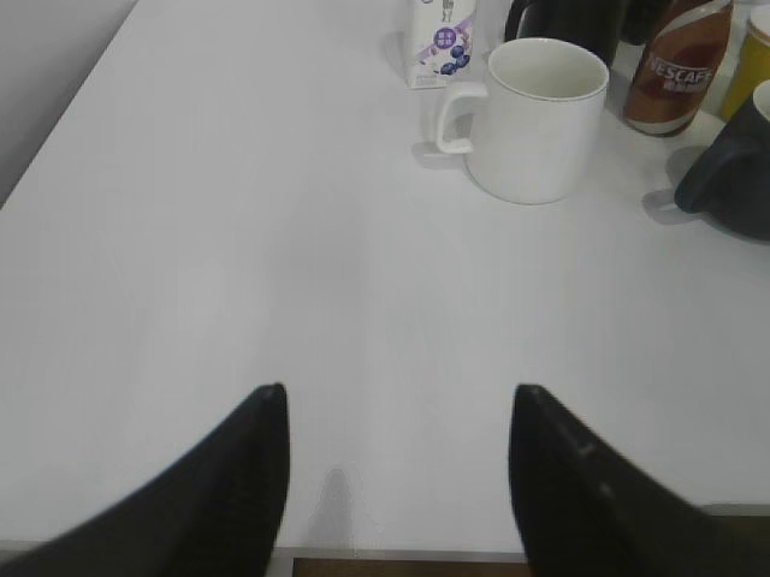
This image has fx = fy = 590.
<question>How far apart are the fingertips and the white cup at (546,155)?
A) 22.6 centimetres
B) 32.3 centimetres</question>
<answer>B) 32.3 centimetres</answer>
<question>Which way should you move, and how far in each direction, so you point directly at the bottle at (682,57)?
A) 21.8 centimetres right, 6.0 centimetres up
B) 21.8 centimetres right, 6.0 centimetres down
C) 21.8 centimetres left, 6.0 centimetres down
D) 21.8 centimetres left, 6.0 centimetres up</question>
<answer>A) 21.8 centimetres right, 6.0 centimetres up</answer>
<question>Along the approach axis only, how far from the fingertips to the bottle at (682,57)?
A) 14.8 centimetres
B) 9.3 centimetres
C) 37.5 centimetres
D) 23.6 centimetres</question>
<answer>C) 37.5 centimetres</answer>
